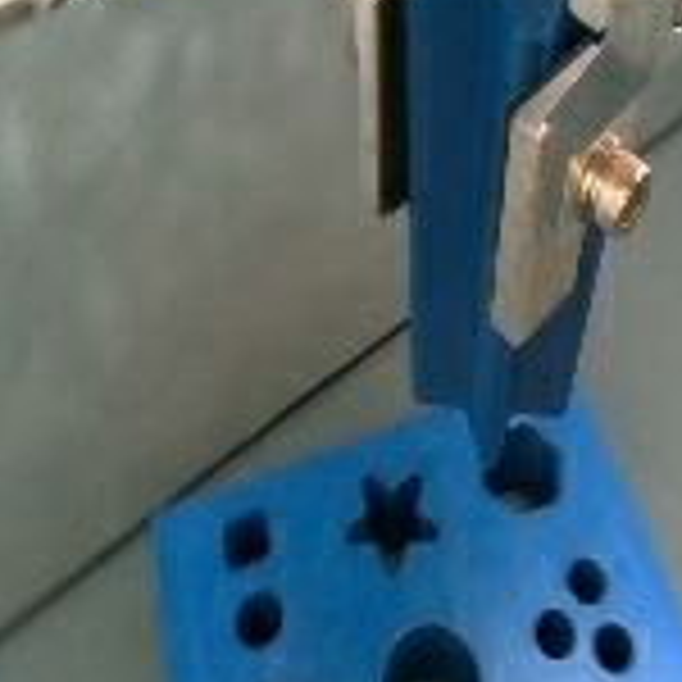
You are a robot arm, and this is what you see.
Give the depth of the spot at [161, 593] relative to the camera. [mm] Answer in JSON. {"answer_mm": 340}
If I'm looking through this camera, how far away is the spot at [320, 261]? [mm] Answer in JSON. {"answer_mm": 449}
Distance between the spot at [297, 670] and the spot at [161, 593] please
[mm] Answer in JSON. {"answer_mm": 73}
